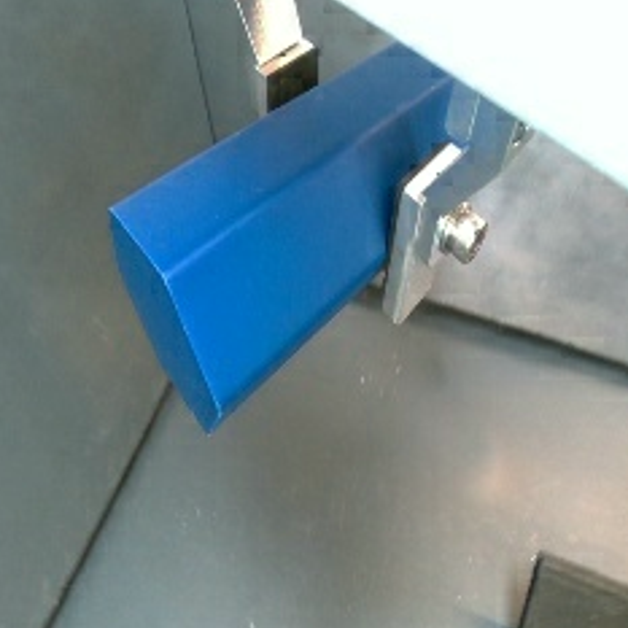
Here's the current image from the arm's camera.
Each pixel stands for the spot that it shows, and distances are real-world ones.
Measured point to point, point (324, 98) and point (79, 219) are 0.162 m apart.
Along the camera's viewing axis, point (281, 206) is 0.110 m out.
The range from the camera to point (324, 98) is 0.138 m.
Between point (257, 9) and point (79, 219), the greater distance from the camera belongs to point (79, 219).
